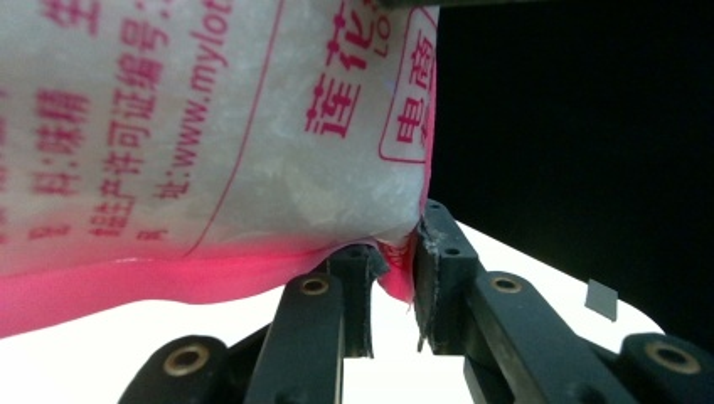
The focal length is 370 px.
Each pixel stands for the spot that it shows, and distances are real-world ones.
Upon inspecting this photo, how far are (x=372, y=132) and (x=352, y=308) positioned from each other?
0.127 ft

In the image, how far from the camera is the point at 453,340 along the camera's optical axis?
0.268 ft

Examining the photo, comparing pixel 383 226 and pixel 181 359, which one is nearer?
pixel 181 359

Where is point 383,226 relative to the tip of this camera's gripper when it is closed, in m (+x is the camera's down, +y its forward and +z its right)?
(-0.002, -0.031, -0.004)

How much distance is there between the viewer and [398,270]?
0.095m

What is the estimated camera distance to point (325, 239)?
81 millimetres

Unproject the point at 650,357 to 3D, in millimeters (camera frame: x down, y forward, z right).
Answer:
(23, 54, 44)

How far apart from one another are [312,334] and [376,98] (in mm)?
41

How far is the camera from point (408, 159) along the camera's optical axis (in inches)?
3.05

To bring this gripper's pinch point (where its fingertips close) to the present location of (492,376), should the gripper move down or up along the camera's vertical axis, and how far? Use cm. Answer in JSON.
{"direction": "down", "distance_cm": 2.6}

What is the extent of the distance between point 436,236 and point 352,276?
2.2cm

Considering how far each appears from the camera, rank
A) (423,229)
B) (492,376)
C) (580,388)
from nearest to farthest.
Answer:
(580,388) < (492,376) < (423,229)

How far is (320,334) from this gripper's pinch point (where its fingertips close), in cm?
5.9

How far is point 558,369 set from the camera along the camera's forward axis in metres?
0.050

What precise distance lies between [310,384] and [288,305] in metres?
0.019

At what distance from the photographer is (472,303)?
7.2cm

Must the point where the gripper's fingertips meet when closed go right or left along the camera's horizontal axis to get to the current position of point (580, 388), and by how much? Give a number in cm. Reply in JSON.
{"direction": "right", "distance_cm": 1.9}

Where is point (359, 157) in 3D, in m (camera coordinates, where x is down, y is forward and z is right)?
(-0.009, 0.070, 0.000)

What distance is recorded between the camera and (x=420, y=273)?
0.088 metres

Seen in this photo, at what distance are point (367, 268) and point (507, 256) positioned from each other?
254mm

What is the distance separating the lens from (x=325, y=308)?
6.4 centimetres

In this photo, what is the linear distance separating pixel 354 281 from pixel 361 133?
0.032m

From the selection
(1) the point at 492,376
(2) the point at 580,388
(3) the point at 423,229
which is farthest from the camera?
(3) the point at 423,229

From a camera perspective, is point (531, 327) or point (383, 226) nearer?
point (531, 327)

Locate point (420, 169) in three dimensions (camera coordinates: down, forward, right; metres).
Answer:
(-0.007, 0.082, 0.014)

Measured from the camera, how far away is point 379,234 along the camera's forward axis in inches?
3.33

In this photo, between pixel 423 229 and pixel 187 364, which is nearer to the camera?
pixel 187 364
